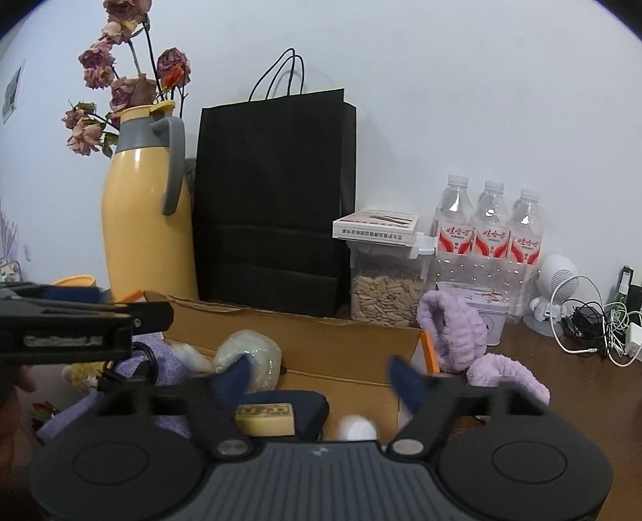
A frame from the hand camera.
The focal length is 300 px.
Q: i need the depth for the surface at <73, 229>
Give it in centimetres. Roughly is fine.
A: about 74 cm
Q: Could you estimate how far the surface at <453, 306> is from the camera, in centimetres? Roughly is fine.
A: about 30 cm
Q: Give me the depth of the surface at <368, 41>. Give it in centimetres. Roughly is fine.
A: about 38 cm
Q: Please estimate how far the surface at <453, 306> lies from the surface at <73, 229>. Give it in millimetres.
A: about 1109 mm
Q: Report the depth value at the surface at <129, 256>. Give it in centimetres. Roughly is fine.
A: about 33 cm
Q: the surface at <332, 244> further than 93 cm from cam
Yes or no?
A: no
